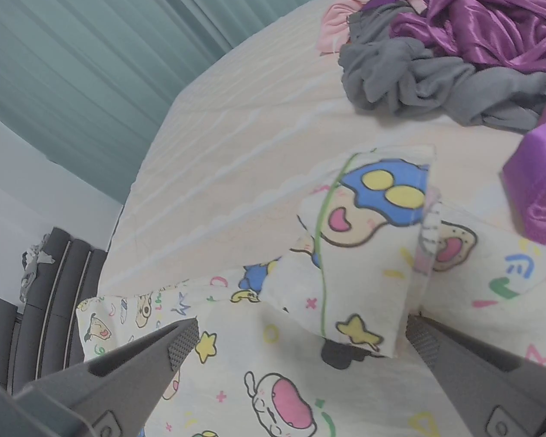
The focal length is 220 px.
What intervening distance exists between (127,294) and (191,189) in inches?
6.68

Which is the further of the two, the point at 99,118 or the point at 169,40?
the point at 99,118

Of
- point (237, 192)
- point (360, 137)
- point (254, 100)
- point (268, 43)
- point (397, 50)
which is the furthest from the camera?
point (268, 43)

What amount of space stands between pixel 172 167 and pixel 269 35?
0.529 m

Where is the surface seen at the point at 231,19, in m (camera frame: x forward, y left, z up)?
(0.916, 0.242, 1.034)

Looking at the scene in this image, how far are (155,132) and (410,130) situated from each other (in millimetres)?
1697

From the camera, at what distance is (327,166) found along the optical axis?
0.166 metres

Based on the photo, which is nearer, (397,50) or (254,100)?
(397,50)

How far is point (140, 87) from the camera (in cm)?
116.7

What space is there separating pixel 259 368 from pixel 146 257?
23.6 centimetres

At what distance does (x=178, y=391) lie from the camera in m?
0.146

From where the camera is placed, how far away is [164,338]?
6.9 centimetres

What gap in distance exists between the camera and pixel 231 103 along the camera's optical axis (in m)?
0.376

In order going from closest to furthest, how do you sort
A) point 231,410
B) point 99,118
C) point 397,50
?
point 397,50
point 231,410
point 99,118

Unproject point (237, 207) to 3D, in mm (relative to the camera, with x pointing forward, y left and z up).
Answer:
(209, 33, 10)

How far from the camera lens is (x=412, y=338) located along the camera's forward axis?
8.1 cm

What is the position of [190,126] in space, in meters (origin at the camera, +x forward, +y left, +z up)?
(0.468, 0.189, 0.205)

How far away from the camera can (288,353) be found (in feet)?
0.377

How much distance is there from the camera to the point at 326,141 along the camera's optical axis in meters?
0.180

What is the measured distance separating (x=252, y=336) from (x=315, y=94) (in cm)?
24.2

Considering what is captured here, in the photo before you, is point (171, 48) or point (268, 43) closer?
point (268, 43)

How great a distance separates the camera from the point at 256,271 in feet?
0.474

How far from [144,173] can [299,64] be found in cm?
44.9
